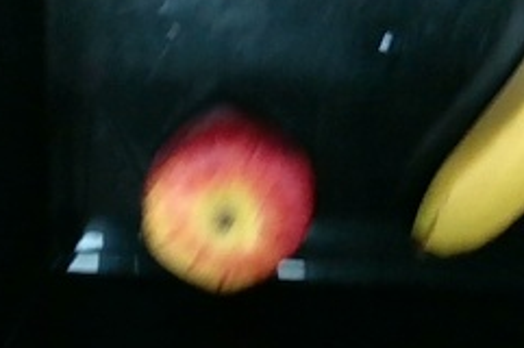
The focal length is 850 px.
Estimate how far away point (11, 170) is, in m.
0.333
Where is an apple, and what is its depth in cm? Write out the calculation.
Location: (227, 185)
Opposite edges: (187, 281), (265, 125)
Size in pixels = sqrt((265 - 187)**2 + (281 - 125)**2) = 174 px
Real size ~ 6.9 cm
Distance from the camera = focal length * real size / size in pixels = 850 * 6.9 / 174 = 33.7 cm
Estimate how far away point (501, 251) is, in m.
0.389
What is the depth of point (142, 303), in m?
0.374
